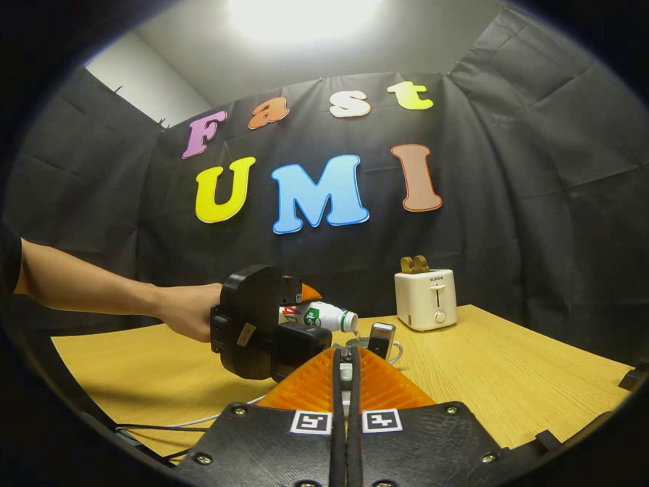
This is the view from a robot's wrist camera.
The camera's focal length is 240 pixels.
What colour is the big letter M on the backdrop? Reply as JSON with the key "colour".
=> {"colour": "blue"}
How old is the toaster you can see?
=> I can't tell how old the toaster is from this picture.
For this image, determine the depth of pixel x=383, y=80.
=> 944 mm
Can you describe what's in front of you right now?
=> Beyond my gripper, a person's hand is using a black handheld device with a white bottle near its tip over a wooden table that also holds a toaster and a cup, with colourful letters reading "Fast UMI" on a dark backdrop behind.
